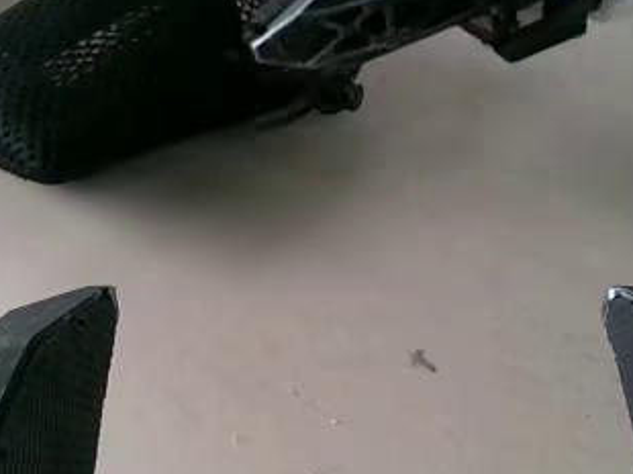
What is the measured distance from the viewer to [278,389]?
0.214 metres

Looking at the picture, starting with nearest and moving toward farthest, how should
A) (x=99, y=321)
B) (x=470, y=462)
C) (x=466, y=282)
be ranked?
(x=99, y=321)
(x=470, y=462)
(x=466, y=282)

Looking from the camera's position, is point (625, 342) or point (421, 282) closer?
point (625, 342)

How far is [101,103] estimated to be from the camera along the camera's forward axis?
246 mm

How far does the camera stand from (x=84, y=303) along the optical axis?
0.303ft

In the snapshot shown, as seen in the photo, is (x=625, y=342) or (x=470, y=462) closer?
(x=625, y=342)

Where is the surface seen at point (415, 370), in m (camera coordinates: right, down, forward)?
(0.027, 0.037, 0.225)

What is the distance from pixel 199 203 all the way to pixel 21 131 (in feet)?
0.192

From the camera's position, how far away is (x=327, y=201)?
272mm

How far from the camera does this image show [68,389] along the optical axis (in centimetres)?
8.4

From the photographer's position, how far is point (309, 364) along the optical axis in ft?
0.729

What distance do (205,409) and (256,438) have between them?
0.60 inches

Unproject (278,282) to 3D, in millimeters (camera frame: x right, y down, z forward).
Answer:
(-11, 14, 242)

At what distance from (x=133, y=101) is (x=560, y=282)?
0.145 m

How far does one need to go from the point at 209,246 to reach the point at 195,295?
0.067 ft

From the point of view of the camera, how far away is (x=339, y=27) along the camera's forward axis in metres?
0.234

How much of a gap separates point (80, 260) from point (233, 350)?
0.055m

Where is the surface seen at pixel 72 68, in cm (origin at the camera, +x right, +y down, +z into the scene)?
(-7.3, -5.0, 24.3)

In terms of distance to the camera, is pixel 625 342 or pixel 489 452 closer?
pixel 625 342

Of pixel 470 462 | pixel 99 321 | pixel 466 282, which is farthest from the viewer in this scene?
pixel 466 282

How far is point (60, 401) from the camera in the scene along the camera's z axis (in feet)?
0.263

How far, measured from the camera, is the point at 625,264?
26.9 centimetres

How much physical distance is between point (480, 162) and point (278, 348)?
0.116 m
